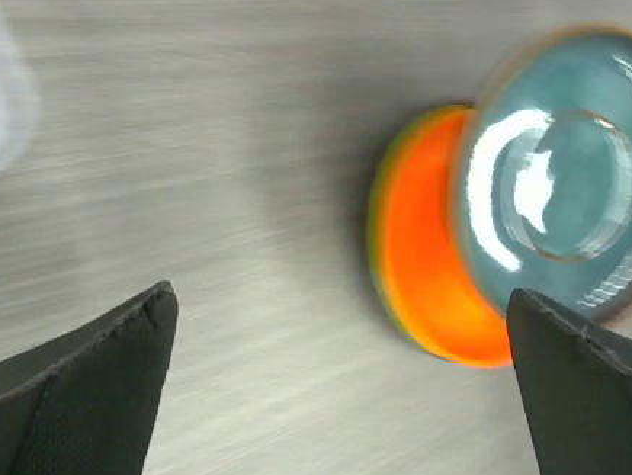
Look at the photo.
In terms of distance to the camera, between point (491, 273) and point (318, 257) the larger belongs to point (318, 257).
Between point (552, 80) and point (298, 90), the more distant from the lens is point (298, 90).
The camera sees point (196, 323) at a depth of 27 centimetres.
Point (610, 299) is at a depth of 26 centimetres.
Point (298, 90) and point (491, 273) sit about 14 centimetres from each other.
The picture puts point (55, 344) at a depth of 10 centimetres.
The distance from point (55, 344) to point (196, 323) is 17 centimetres.
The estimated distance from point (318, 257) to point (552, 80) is 15 centimetres.
